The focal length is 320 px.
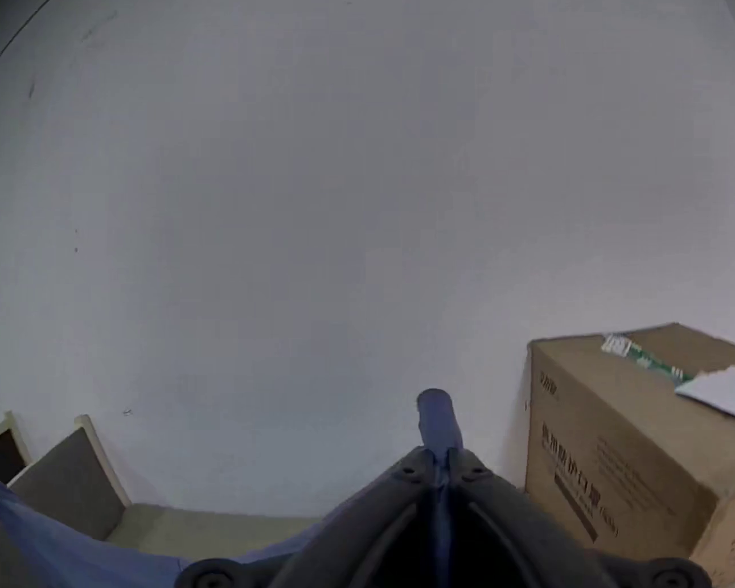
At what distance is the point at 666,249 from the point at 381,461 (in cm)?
107.8

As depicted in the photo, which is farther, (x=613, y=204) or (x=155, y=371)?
(x=155, y=371)

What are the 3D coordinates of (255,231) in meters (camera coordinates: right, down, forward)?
(-0.269, -0.149, 0.745)

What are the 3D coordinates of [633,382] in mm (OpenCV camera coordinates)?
(479, 158, 433)

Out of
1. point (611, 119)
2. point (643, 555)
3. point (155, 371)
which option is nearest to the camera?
point (643, 555)

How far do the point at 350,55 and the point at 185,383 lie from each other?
3.098ft

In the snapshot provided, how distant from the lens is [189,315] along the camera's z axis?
78.3 cm

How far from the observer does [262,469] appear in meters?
0.837

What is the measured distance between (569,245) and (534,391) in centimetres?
38.8

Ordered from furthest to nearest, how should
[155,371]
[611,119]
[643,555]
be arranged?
[155,371] → [611,119] → [643,555]

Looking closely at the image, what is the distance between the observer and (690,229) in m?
0.659

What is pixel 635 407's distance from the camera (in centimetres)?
36.0

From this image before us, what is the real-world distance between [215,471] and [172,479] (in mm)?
210

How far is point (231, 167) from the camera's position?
0.724 metres

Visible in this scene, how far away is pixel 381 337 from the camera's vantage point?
769 millimetres

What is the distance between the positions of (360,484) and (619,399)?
2.388ft

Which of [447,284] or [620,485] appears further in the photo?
[447,284]

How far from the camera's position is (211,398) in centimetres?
81.3

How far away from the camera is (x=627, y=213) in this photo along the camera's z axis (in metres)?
0.675

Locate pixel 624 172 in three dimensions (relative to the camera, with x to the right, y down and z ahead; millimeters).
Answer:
(683, -363, 656)

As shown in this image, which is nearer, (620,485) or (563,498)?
(620,485)

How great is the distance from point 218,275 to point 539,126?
34.46 inches

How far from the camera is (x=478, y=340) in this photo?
2.488 feet
